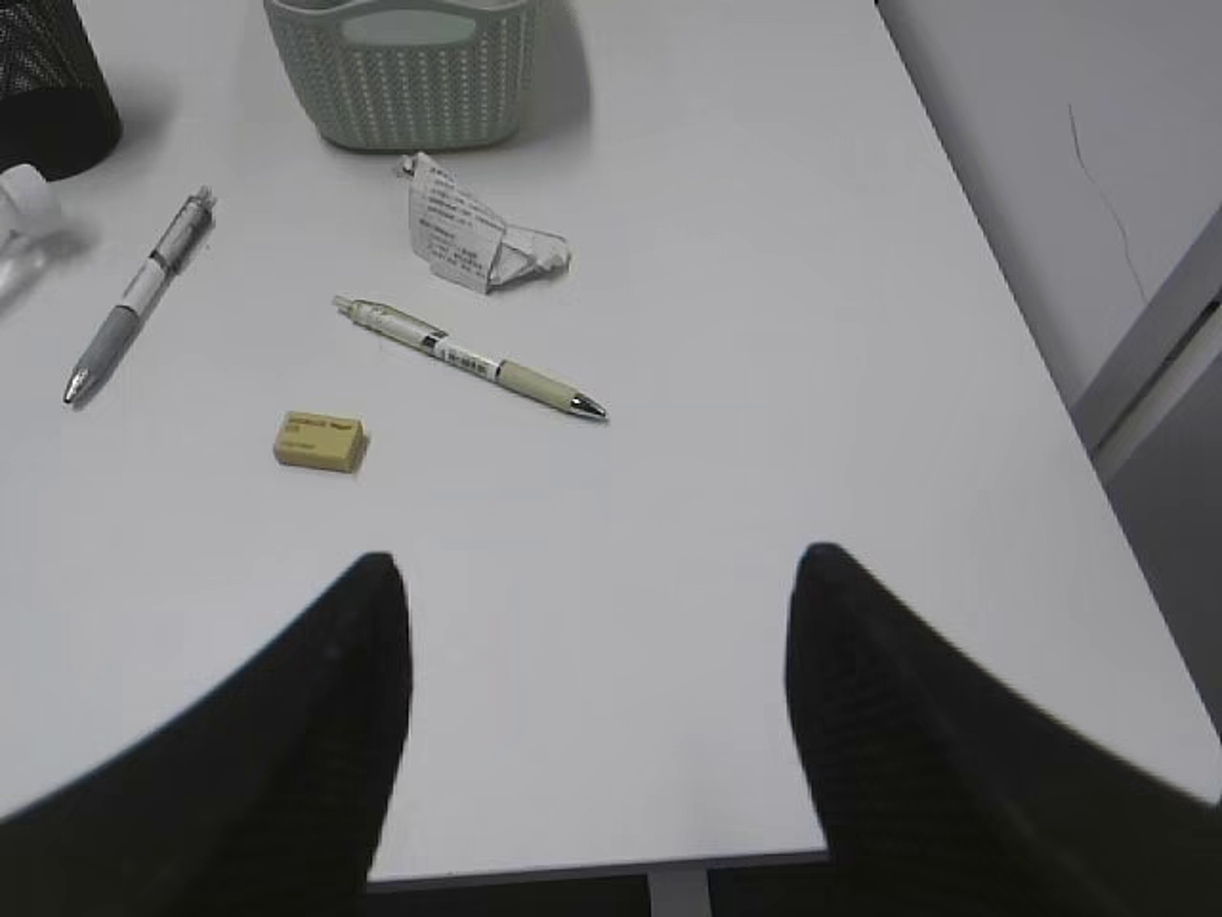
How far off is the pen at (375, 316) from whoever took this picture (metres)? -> 0.446 m.
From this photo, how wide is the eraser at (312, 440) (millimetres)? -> 23 mm.
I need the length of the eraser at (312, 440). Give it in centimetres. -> 3.6 cm.
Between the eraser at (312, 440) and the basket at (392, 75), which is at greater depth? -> The basket.
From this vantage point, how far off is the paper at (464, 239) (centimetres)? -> 46.0 cm.
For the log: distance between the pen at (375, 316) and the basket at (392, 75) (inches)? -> 5.3 in.
